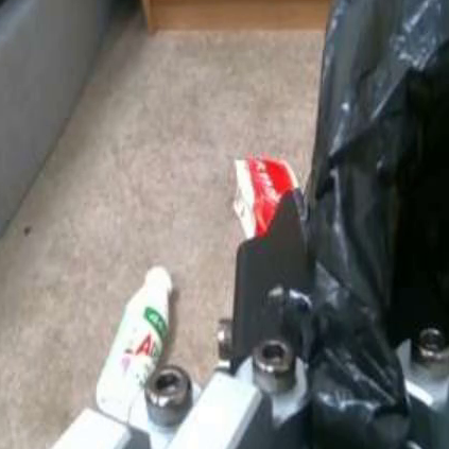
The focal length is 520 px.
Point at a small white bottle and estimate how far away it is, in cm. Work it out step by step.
Position in the image: (141, 335)
Opposite edges: (116, 334), (162, 352)
Size in pixels = √((162 - 116)² + (352 - 334)²) = 49 px
Physical size ≈ 4.7 cm
Depth = focal length · physical size / size in pixels = 520 · 4.7 / 49 = 49.9 cm
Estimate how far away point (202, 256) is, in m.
0.639
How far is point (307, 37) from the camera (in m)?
0.918
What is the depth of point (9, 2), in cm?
67.5
